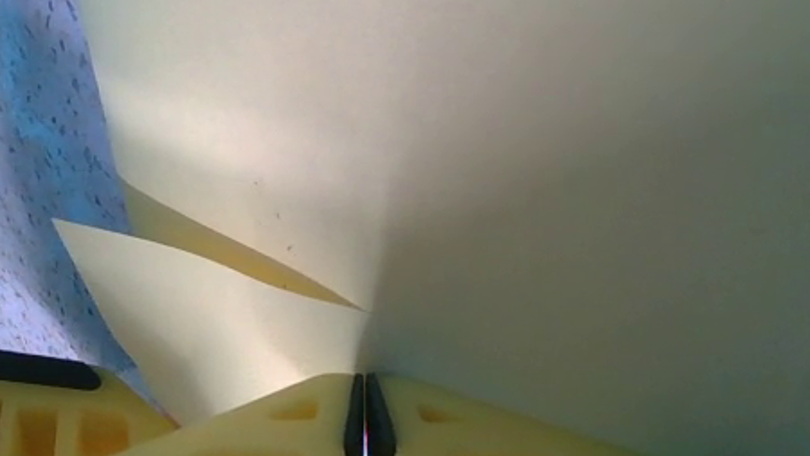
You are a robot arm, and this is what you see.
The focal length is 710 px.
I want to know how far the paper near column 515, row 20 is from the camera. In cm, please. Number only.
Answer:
6.1
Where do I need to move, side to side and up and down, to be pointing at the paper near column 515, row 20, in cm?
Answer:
right 1.2 / up 5.5
